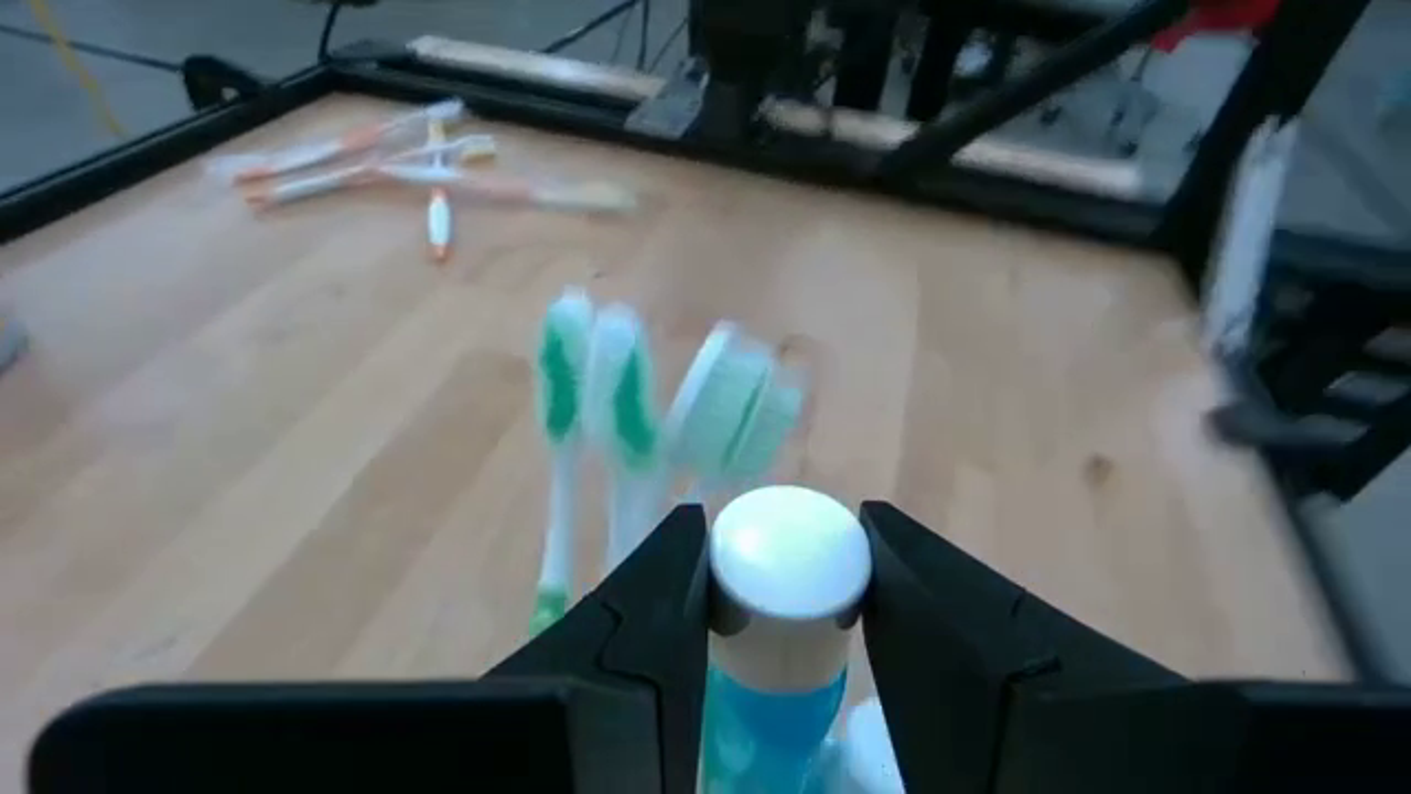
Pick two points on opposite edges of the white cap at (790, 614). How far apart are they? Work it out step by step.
Actual size ≈ 2.9 cm
Edges: (790, 486), (790, 691)
Size in the image = 691 - 486 = 205 px
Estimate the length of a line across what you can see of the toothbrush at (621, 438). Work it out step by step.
Actual size ≈ 1.2 cm
Edges: (595, 441), (655, 436)
Size in the image = √((655 - 595)² + (441 - 436)²) = 60 px
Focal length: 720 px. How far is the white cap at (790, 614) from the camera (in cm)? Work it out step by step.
Depth = focal length × actual size / size in the image = 720 × 2.9 / 205 = 10.2 cm
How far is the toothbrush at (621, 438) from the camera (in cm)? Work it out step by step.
Depth = focal length × actual size / size in the image = 720 × 1.2 / 60 = 14.4 cm
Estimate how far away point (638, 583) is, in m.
0.078
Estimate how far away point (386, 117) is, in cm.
59.9
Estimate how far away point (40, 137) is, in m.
2.241
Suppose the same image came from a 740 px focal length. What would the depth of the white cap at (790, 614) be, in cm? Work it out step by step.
Depth = focal length × actual size / size in the image = 740 × 2.9 / 205 = 10.5 cm
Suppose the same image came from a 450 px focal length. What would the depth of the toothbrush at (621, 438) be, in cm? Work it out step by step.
Depth = focal length × actual size / size in the image = 450 × 1.2 / 60 = 9.0 cm
